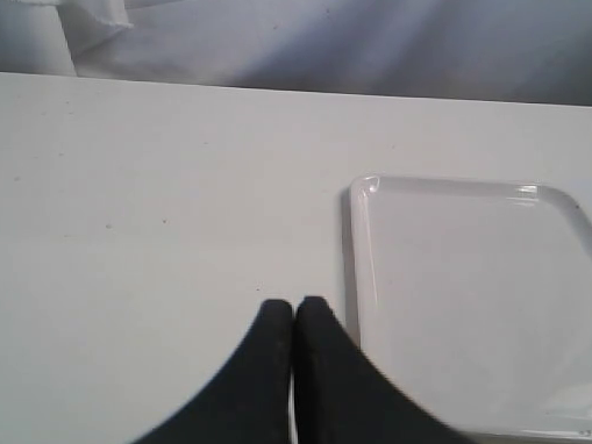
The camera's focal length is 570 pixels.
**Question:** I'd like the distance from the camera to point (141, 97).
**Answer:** 656 mm

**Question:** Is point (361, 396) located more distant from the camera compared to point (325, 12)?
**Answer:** no

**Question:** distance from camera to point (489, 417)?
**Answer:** 319 mm

